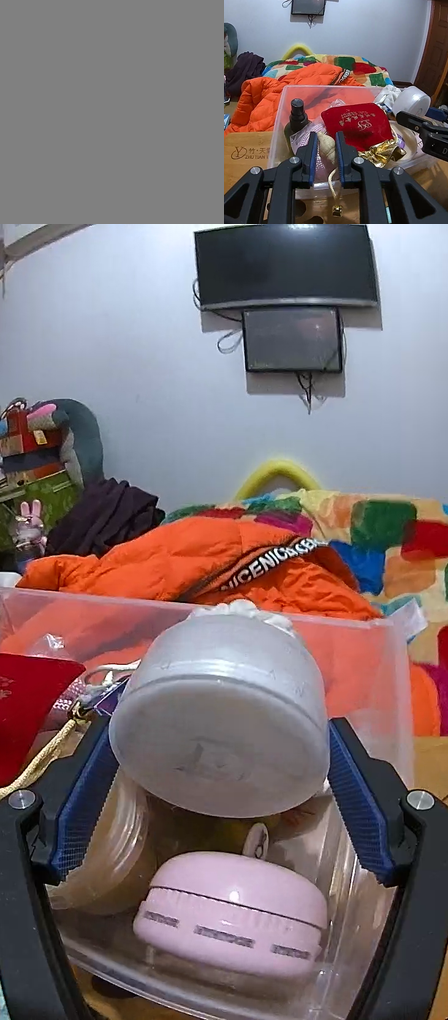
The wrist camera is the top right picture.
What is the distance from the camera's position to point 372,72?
773 millimetres

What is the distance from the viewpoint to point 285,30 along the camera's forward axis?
1.274 m

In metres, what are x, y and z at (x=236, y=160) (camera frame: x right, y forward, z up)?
(-0.152, 0.147, -0.079)

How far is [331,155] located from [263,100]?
10.88 inches

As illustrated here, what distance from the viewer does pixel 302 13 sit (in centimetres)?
113.7

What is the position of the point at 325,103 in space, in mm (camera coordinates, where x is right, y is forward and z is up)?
(-18, 223, 15)

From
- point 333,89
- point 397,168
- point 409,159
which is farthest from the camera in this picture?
point 333,89

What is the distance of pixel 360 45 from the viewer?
1.635 meters

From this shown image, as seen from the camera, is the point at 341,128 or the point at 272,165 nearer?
the point at 272,165

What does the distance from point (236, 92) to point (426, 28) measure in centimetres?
282.1

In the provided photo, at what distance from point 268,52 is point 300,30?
0.515 m

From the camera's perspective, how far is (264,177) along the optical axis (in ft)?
0.203

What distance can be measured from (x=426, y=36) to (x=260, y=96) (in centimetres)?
260.3

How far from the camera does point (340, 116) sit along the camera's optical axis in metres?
0.144

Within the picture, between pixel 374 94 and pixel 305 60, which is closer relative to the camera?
pixel 374 94

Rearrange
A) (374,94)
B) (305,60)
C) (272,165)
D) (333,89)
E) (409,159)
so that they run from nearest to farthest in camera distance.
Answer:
(272,165) → (409,159) → (333,89) → (374,94) → (305,60)

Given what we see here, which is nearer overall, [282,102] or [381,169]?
[381,169]

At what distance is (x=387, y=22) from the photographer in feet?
4.778

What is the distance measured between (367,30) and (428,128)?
6.004ft

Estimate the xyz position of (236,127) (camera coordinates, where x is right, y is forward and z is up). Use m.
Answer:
(-0.322, 0.329, -0.058)

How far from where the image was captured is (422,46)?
1.762 m

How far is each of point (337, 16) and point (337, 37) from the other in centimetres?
29.8

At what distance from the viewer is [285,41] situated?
4.468ft
